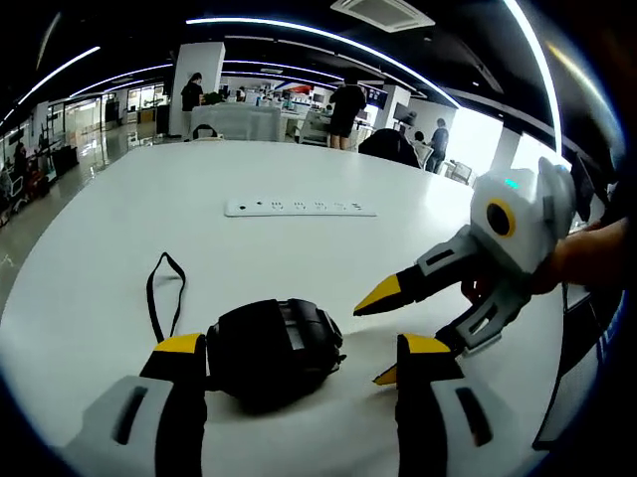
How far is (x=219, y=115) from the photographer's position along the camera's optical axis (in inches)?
29.97

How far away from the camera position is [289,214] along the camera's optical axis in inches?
13.85

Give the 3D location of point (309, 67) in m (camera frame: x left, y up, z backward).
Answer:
(0.074, 5.329, -4.804)

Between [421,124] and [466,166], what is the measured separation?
7.538 ft

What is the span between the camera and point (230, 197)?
36.5 cm

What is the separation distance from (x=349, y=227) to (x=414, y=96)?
7600 mm

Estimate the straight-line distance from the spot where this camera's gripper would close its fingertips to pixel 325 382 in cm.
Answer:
7.0

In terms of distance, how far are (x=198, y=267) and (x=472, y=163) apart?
6.125m

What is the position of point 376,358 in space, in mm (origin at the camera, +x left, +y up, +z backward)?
(-63, -114, -173)

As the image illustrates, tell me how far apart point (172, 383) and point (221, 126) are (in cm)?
97.9

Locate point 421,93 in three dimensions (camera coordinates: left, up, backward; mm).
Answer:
(-3385, 4525, -4616)

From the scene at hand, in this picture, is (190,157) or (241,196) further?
(190,157)

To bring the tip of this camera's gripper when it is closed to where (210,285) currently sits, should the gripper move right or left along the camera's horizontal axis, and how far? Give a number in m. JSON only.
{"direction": "left", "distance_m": 0.112}

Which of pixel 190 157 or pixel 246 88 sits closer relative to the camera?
pixel 190 157

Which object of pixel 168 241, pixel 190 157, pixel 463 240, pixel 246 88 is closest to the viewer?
pixel 463 240

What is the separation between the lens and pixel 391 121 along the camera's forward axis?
359.3cm

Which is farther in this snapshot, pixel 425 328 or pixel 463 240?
pixel 425 328

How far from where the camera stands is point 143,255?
0.207 m

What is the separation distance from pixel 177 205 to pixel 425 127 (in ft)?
23.266

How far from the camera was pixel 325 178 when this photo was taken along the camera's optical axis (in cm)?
54.5

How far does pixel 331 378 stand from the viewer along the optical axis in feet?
0.500

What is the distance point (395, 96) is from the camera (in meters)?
4.874

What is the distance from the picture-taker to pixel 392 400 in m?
0.137

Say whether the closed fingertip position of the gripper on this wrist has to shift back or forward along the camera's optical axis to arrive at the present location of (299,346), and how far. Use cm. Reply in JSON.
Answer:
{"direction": "back", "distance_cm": 2.1}

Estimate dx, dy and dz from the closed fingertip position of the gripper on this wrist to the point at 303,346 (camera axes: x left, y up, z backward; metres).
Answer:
(0.008, 0.006, 0.020)

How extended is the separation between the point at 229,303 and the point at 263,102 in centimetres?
565.5

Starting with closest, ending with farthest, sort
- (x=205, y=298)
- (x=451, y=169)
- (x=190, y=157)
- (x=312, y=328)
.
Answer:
(x=312, y=328)
(x=205, y=298)
(x=190, y=157)
(x=451, y=169)
